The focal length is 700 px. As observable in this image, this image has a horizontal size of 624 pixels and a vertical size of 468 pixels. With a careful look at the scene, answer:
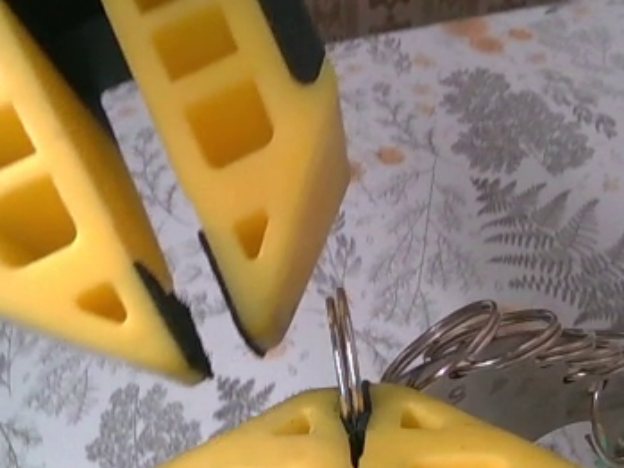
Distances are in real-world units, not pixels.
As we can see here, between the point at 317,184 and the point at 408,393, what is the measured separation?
0.031 meters

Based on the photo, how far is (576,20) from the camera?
2.159ft

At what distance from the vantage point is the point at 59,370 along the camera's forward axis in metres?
0.420

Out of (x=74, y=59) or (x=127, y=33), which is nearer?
(x=127, y=33)

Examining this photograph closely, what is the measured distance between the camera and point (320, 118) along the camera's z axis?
97 millimetres

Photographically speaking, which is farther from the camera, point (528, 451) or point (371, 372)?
point (371, 372)

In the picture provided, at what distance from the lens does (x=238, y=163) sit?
9.6 cm

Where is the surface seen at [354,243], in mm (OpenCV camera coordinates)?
(29, 6, 472)

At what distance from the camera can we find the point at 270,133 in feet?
0.342

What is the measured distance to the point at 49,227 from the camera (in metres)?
0.101

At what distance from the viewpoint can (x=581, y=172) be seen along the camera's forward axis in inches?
19.79

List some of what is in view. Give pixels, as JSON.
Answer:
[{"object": "keyring", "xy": [344, 347]}]

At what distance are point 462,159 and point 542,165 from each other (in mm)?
60

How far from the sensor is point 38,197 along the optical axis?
0.316 feet

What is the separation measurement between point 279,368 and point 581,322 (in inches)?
7.05

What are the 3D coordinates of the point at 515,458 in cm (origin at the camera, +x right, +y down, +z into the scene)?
(2.1, 2.3, 7.2)

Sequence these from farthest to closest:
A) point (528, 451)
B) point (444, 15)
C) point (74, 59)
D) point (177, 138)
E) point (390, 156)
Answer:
point (444, 15)
point (390, 156)
point (74, 59)
point (177, 138)
point (528, 451)

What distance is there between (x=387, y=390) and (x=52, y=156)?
54mm
